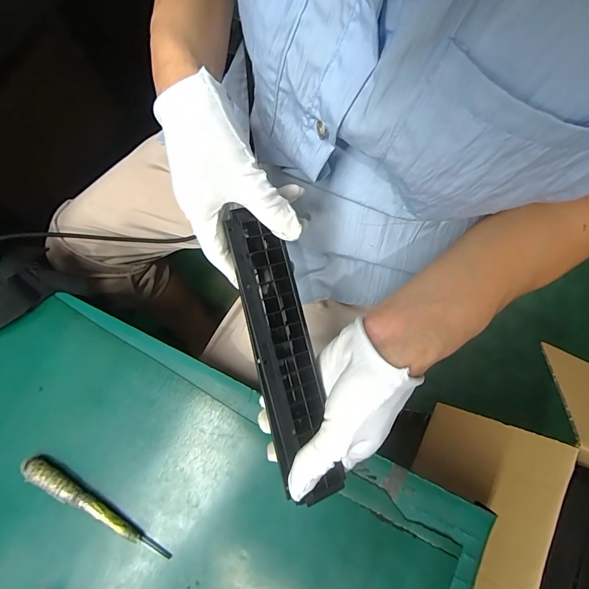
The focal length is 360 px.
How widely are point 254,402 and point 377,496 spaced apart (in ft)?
0.460

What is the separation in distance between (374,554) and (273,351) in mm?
218

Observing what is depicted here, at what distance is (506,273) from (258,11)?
228mm

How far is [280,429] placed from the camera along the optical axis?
26.6 cm

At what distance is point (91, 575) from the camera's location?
324 millimetres

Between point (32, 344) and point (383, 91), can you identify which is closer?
point (383, 91)

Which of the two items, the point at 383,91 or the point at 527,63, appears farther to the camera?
the point at 383,91

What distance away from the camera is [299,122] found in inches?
10.21

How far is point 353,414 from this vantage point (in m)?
0.225

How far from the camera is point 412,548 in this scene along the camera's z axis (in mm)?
319

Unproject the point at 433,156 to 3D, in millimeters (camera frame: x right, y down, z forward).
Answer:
(75, -74, 194)

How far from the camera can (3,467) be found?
344 mm

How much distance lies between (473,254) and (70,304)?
1.251 ft

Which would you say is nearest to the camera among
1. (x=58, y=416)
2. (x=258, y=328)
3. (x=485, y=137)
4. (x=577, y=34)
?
(x=577, y=34)

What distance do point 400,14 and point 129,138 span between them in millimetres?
1060

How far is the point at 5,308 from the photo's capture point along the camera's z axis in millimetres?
357

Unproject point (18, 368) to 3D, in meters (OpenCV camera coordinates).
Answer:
(-0.278, 0.074, 0.363)

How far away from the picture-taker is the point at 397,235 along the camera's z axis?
34.8cm

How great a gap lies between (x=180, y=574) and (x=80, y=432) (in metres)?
0.159

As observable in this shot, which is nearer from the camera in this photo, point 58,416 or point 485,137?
point 485,137

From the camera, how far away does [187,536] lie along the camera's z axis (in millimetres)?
327

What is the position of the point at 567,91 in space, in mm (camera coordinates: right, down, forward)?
(112, -83, 148)

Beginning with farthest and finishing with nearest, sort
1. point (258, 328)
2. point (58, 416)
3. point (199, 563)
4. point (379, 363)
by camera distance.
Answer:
point (58, 416) > point (199, 563) > point (258, 328) > point (379, 363)
